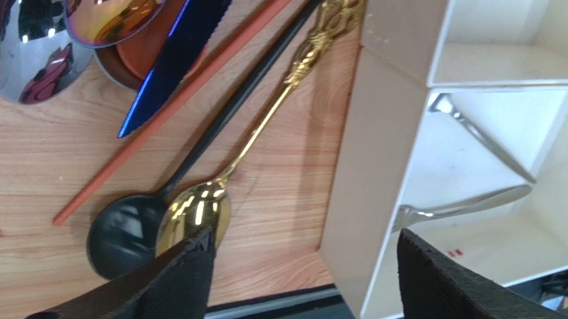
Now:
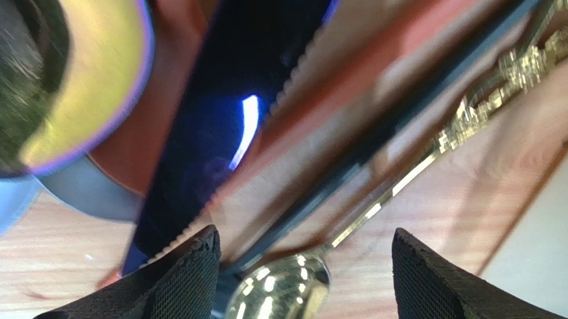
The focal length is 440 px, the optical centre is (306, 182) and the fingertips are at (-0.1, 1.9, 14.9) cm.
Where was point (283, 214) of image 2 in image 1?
[201, 138]
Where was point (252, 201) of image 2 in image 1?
[184, 126]
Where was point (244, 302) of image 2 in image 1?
[167, 231]
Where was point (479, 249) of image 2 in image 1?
[322, 188]
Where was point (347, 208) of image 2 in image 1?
[243, 139]
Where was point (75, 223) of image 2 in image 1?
[64, 137]
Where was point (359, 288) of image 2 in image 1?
[248, 234]
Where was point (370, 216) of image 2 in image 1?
[255, 147]
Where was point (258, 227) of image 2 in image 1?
[184, 152]
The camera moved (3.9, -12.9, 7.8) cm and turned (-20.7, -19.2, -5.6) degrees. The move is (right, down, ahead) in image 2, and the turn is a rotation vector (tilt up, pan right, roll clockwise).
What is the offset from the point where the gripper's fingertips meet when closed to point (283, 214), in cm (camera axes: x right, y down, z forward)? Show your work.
Match in image 1: (201, 138)
Lens distortion: small
Corrected for the turn = (201, 138) rotated by (20.7, 19.2, 5.6) degrees = (362, -39)
Shift in y = -39 − 214 = -253 px
Pixels from centre = -39 − 182 = -221 px
Depth = (focal length × move down − pixels from centre × move ahead) ÷ shift = (440 × (-12.9) − (-221) × 7.8) ÷ (-253) = (-5676 − (-1723.8)) ÷ (-253) = -3952.2 ÷ (-253) = 15.6 cm
Right of the camera = (x − centre x) × depth ÷ focal length = (283 − 306) × 15.6 ÷ 440 = -0.8 cm
Down from the camera = (y − centre y) × depth ÷ focal length = (214 − 182) × 15.6 ÷ 440 = 1.1 cm
From the fingertips = (right, down, depth) − fingertips = (-0.8, 1.1, 15.6) − (-0.1, 1.9, 14.9) = (-0.7, -0.8, 0.7) cm
Would closing now pinch that exact spot? maybe
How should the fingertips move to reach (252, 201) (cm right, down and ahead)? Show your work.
Match in image 1: (184, 126)
Lens distortion: small
Corrected for the turn = (184, 126) rotated by (20.7, 19.2, 5.6) degrees = (345, -53)
Shift in y = -53 − 201 = -254 px
Pixels from centre = -53 − 182 = -235 px
Depth = (focal length × move down − pixels from centre × move ahead) ÷ shift = (440 × (-12.9) − (-235) × 7.8) ÷ (-254) = (-5676 − (-1833)) ÷ (-254) = -3843 ÷ (-254) = 15.1 cm
Right of the camera = (x − centre x) × depth ÷ focal length = (252 − 306) × 15.1 ÷ 440 = -1.9 cm
Down from the camera = (y − centre y) × depth ÷ focal length = (201 − 182) × 15.1 ÷ 440 = 0.7 cm
From the fingertips = (right, down, depth) − fingertips = (-1.9, 0.7, 15.1) − (-0.1, 1.9, 14.9) = (-1.8, -1.2, 0.2) cm
Would closing now pinch that exact spot? maybe
